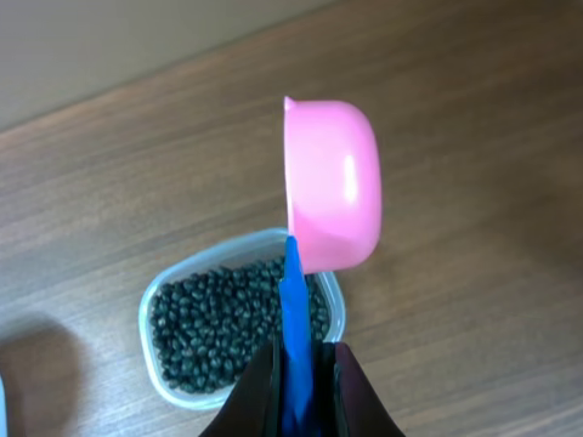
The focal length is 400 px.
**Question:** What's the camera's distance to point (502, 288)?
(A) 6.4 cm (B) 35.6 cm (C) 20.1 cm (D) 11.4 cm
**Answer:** B

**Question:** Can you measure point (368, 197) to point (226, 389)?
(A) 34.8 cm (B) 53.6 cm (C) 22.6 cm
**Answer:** C

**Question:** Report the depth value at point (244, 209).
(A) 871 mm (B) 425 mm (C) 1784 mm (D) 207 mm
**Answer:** B

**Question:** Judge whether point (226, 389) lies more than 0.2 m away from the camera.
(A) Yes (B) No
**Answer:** A

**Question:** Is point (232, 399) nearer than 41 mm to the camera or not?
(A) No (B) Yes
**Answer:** A

